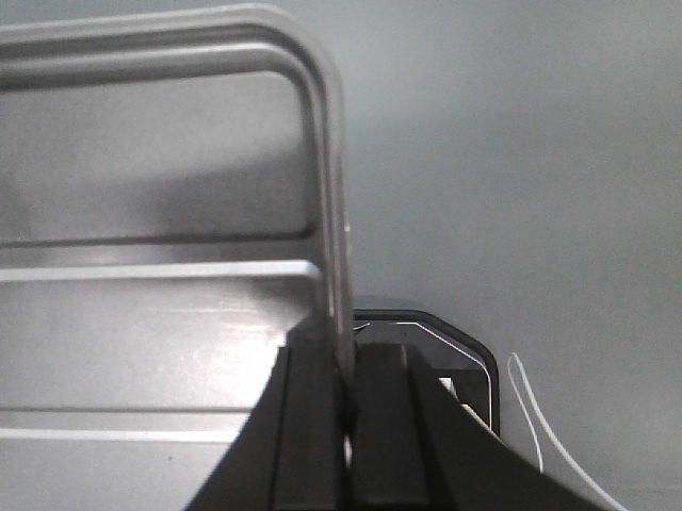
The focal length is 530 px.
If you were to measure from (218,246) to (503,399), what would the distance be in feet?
3.326

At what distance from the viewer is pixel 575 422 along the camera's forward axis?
1.056m

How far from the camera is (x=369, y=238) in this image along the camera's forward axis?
106.1 cm

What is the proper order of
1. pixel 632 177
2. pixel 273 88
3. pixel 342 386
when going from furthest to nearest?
pixel 632 177 > pixel 273 88 > pixel 342 386

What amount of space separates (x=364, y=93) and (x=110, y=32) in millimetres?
949

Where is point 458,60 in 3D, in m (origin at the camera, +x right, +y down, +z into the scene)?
(0.225, -0.340, 1.009)

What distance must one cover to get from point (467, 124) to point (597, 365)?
1.706 ft

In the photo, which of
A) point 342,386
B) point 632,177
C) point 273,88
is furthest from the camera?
point 632,177

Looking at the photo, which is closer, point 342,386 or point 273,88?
point 342,386

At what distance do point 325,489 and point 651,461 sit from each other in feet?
4.169

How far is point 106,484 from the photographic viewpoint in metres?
0.174

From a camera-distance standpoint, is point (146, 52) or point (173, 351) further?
point (173, 351)

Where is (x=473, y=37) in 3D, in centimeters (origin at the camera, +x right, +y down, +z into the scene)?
(25.3, -38.2, 100.8)

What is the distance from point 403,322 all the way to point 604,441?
51.7 centimetres

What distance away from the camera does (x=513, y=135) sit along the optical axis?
1015mm

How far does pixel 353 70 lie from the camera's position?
1.030 m

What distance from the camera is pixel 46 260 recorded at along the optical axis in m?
0.154

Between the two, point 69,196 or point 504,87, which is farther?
point 504,87

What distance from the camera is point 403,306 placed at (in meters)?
1.031

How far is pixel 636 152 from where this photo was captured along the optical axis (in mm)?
986

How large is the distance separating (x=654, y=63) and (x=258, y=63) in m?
1.077

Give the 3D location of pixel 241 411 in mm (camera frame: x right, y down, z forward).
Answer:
(-30, 52, 160)

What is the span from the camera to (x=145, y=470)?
169mm
